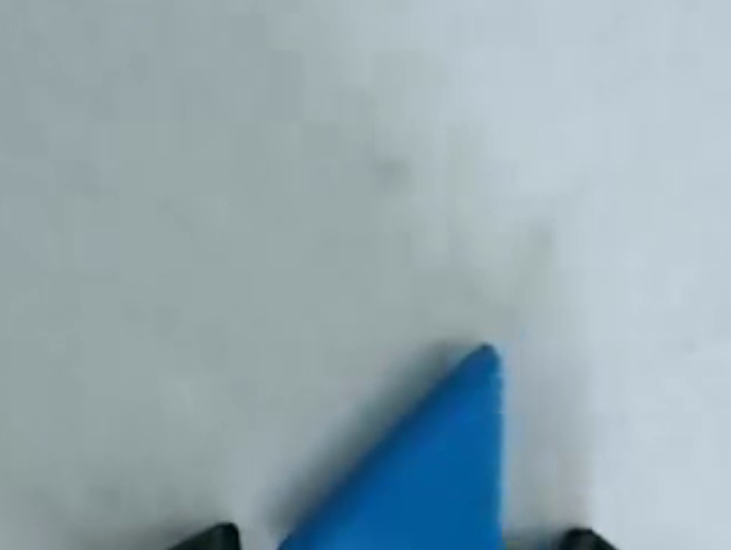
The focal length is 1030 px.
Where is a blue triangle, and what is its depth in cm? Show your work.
Pixel: (414, 539)
Edge pixels: (280, 546), (502, 546)
Size in pixels = 502 - 280 = 222 px
Real size: about 2.7 cm
Depth = focal length * real size / size in pixels = 1030 * 2.7 / 222 = 12.5 cm
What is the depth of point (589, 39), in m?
0.113
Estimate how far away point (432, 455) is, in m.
0.120
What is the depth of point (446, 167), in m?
0.117
